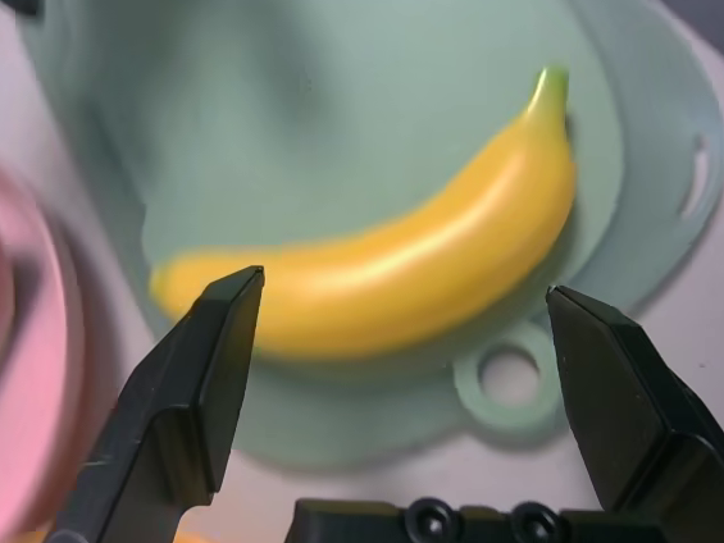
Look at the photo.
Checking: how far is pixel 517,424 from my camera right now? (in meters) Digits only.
0.160
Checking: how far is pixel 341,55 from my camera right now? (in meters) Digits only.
0.203
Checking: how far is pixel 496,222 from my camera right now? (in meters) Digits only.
0.145
